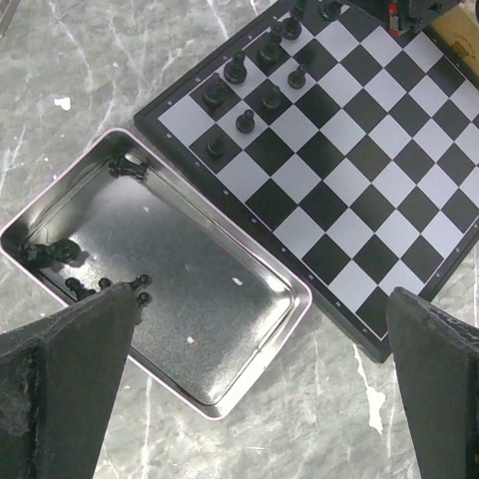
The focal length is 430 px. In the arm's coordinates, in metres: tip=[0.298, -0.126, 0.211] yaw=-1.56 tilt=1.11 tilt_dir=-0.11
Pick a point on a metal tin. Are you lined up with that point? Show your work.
Metal tin: pixel (221, 316)
Where the gripper would land if lowered straight down: (208, 314)
Gap right in the image ≈ 0.011 m
Gap up in the image ≈ -0.001 m
Image right, in the arm's axes = (cos(yaw), sin(yaw)) = (cos(-1.56), sin(-1.56)) = (0.011, -1.000)
Image up, in the arm's axes = (-sin(yaw), cos(yaw)) = (1.000, 0.011)
Move = gap right × image right + gap up × image up = 0.011 × (0.011, -1.000) + (-0.001) × (1.000, 0.011) = (-0.001, -0.011) m
New position = tip + move = (0.298, -0.126) + (-0.001, -0.011) = (0.297, -0.137) m
Length of the move = √((-0.001)² + (-0.011)²) = 0.011 m
Lined up (within 0.02 m)? 0.011 < 0.02, so yes
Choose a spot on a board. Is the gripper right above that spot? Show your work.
Board: pixel (367, 180)
Where the gripper would land if lowered straight down: (208, 314)
Gap right in the image ≈ 0.132 m
Gap up in the image ≈ 0.119 m
Image right, in the arm's axes = (cos(yaw), sin(yaw)) = (cos(-1.56), sin(-1.56)) = (0.011, -1.000)
Image up, in the arm's axes = (-sin(yaw), cos(yaw)) = (1.000, 0.011)
Move = gap right × image right + gap up × image up = 0.132 × (0.011, -1.000) + 0.119 × (1.000, 0.011) = (0.120, -0.131) m
New position = tip + move = (0.298, -0.126) + (0.120, -0.131) = (0.418, -0.257) m
Length of the move = √(0.120² + (-0.131)²) = 0.178 m
Lined up (within 0.02 m)? 0.178 ≥ 0.02, so no
